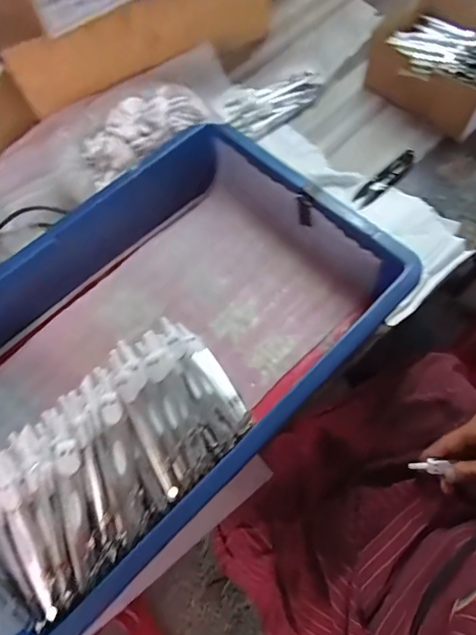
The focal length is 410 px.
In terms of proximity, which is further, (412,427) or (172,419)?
(412,427)

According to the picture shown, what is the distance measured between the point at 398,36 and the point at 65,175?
0.410 meters

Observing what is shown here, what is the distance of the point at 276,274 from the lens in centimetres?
42.3

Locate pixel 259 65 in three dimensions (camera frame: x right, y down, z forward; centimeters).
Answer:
(3.2, -34.2, 58.8)

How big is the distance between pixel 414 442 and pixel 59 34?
57.7 cm

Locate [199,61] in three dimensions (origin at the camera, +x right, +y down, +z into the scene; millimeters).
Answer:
(-46, -314, 535)

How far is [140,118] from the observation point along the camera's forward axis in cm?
49.2

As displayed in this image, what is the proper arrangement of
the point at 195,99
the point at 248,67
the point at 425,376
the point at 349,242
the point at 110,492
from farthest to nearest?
the point at 248,67 → the point at 195,99 → the point at 425,376 → the point at 349,242 → the point at 110,492

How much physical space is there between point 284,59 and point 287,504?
1.874ft

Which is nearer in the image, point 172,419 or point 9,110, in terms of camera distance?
point 172,419

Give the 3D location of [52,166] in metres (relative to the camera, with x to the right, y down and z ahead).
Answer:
(-0.198, -0.161, 0.469)

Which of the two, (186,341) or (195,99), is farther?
(195,99)

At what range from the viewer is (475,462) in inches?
14.85

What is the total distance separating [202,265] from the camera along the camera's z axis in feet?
1.468

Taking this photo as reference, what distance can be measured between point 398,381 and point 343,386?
0.205 feet

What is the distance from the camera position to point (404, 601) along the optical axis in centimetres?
37.1

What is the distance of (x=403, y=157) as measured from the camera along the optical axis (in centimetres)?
49.0

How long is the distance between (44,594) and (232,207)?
371mm

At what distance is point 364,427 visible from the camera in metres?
0.471

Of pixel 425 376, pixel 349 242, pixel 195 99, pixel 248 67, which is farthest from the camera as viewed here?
pixel 248 67

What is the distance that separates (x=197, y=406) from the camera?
0.355m

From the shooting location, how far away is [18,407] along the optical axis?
0.401m

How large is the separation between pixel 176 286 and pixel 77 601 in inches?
11.19
